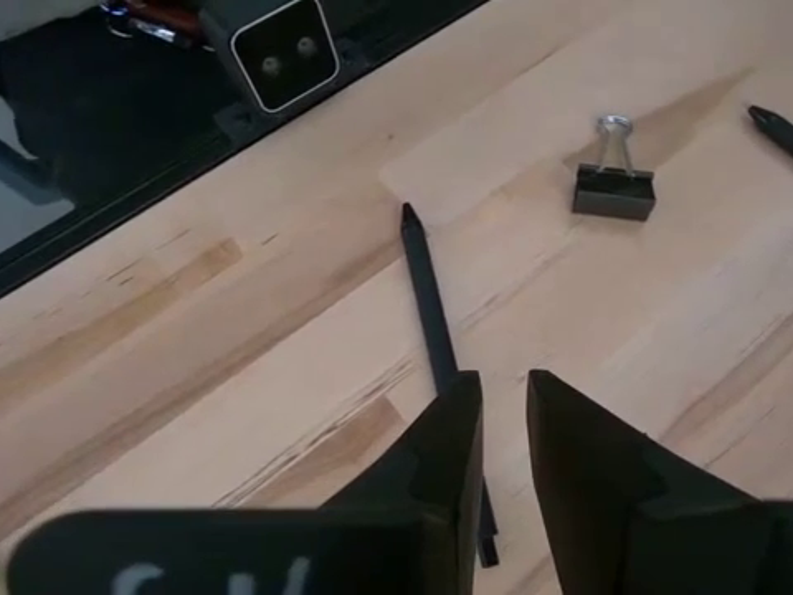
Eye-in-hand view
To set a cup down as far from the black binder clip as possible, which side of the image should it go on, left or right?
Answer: left
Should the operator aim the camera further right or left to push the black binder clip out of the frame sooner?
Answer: left
